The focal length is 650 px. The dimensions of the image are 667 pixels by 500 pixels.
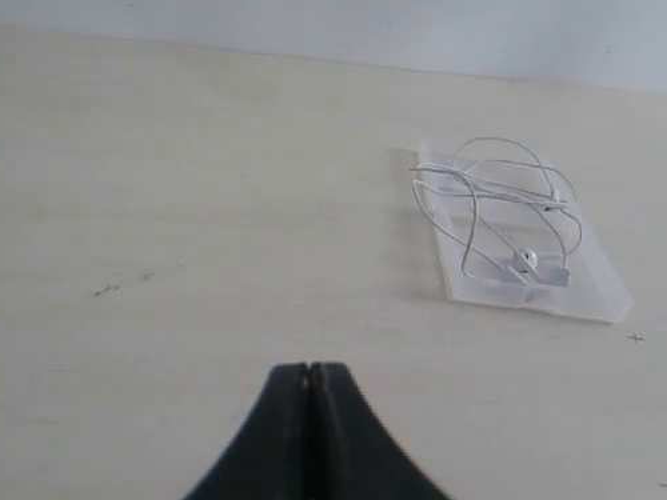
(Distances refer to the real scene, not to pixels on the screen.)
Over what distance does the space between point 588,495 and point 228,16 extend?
508mm

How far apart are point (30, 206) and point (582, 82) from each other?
599 millimetres

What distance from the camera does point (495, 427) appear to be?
1.110 feet

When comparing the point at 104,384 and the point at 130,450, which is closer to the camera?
the point at 130,450

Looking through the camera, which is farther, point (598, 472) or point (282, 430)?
point (598, 472)

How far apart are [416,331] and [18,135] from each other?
0.311m

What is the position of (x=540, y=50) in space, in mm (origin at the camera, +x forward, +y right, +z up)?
(709, 220, 213)

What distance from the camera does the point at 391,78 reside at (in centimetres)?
66.6

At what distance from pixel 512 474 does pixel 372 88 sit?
41.5 centimetres

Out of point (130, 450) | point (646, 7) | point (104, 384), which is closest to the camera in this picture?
point (130, 450)

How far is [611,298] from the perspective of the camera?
443 mm

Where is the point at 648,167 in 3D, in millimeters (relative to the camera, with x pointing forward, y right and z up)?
(613, 285, 75)

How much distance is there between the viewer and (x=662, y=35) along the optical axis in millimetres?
724

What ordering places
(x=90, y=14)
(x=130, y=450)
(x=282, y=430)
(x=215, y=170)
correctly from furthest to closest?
(x=90, y=14) > (x=215, y=170) > (x=130, y=450) > (x=282, y=430)

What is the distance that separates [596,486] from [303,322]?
165mm

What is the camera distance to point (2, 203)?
0.398 meters

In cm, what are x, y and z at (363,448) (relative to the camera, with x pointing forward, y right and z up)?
(8.7, 0.4, -2.6)

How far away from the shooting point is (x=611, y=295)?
1.464 feet

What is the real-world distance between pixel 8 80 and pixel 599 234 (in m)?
0.477

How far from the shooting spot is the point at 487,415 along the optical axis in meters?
0.344

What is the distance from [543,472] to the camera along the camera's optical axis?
1.061 feet

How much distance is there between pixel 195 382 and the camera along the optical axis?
32.2 cm

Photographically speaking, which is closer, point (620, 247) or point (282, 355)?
point (282, 355)
